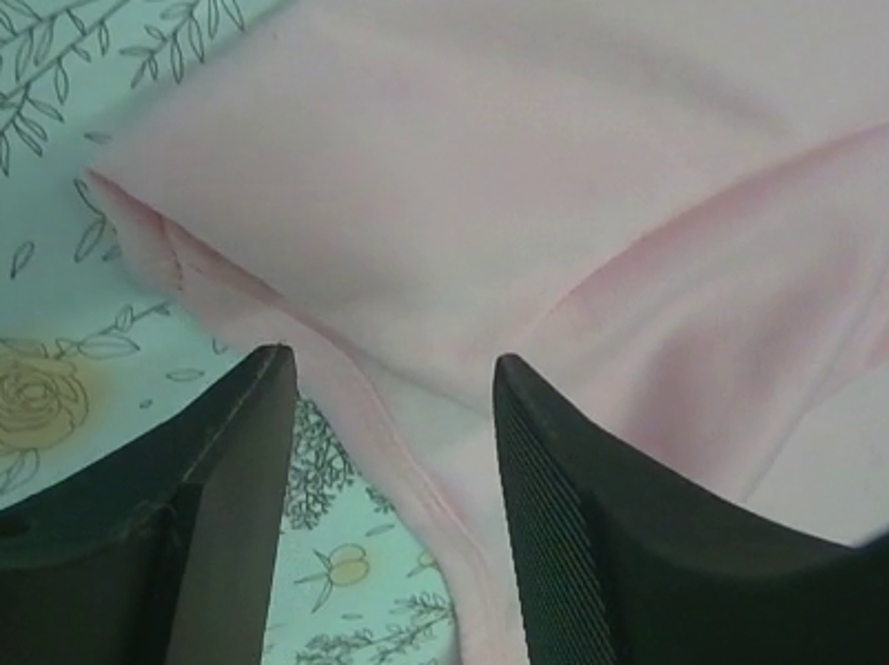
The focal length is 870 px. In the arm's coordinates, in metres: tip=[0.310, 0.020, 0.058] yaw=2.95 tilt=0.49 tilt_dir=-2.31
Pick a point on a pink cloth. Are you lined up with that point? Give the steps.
Pink cloth: at (726, 116)
Spot straight below the gripper: (334, 255)
Gap right in the image ≈ 0.091 m
Gap up in the image ≈ 0.024 m
Image right, in the arm's axes = (cos(yaw), sin(yaw)) = (cos(2.95), sin(2.95)) = (-0.982, 0.190)
Image up, in the arm's axes = (-sin(yaw), cos(yaw)) = (-0.190, -0.982)
Move = gap right × image right + gap up × image up = 0.091 × (-0.982, 0.190) + 0.024 × (-0.190, -0.982) = (-0.094, -0.006) m
Goal = tip + move = (0.310, 0.020) + (-0.094, -0.006) = (0.216, 0.014) m
Length of the move = √((-0.094)² + (-0.006)²) = 0.094 m
Lined up (within 0.02 m)? 0.094 ≥ 0.02, so no
